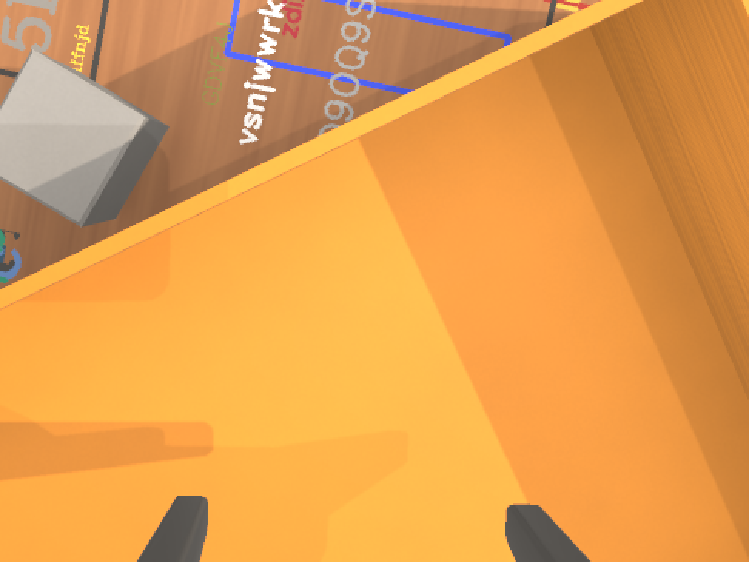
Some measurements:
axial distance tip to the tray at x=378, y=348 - 4.2 cm.
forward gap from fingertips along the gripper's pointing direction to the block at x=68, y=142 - 1.8 cm.
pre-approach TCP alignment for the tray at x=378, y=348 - Right by 0.9 cm and up by 1.9 cm.
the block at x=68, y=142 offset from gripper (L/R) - Left by 5.9 cm.
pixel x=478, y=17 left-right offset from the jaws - Right by 3.3 cm.
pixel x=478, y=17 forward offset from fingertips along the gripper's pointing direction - 4.8 cm.
